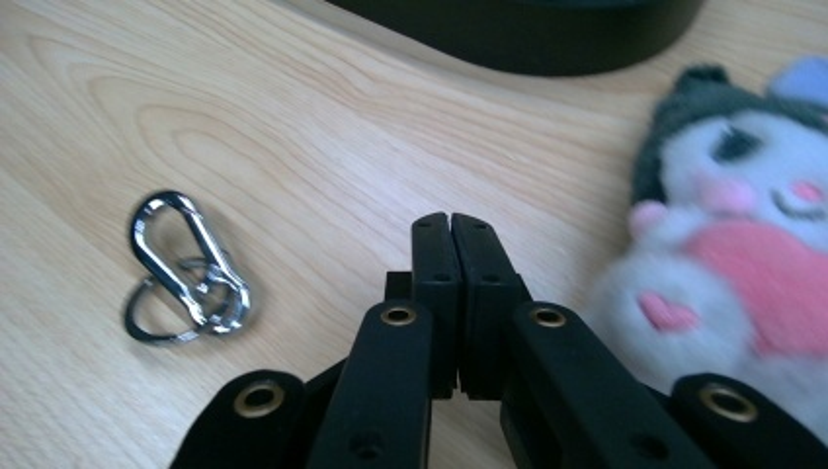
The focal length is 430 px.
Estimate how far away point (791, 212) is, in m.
0.087
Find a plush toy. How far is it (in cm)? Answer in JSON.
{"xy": [707, 301], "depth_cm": 8.5}
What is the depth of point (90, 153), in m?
0.151
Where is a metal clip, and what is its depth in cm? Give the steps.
Location: (223, 319)
Opposite edges: (187, 198), (187, 341)
Size in the image = 341 - 198 = 143 px
Real size ≈ 4.0 cm
Distance = focal length × real size / size in the image = 430 × 4.0 / 143 = 12.0 cm
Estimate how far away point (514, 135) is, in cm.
15.2
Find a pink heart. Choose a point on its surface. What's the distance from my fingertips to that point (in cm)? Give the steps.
Where the fingertips would meet: at (446, 259), depth ≈ 11.2 cm
Pink heart: at (774, 270), depth ≈ 8.2 cm
Forward = object depth - fingertip depth = 8.2 - 11.2 = -3.0 cm
Right of the fingertips ≈ 6.2 cm
Down from the fingertips ≈ 0.1 cm
Straight-line distance = √(forward² + right² + down²) = √((-3.0)² + 6.2² + 0.1²) = 6.9 cm
